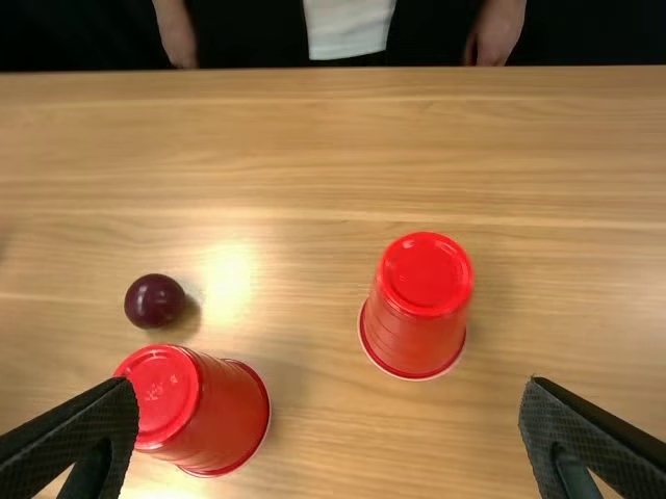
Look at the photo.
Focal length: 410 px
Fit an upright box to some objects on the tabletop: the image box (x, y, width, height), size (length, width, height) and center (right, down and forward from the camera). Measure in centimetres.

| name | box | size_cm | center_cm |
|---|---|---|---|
| red plastic cup | [359, 232, 114, 148] | [7.6, 7.5, 11.4] | [5.9, 5.3, 31.1] |
| dark purple ball | [124, 273, 62, 57] | [5.1, 4.1, 4.5] | [-16.1, 5.3, 37.5] |

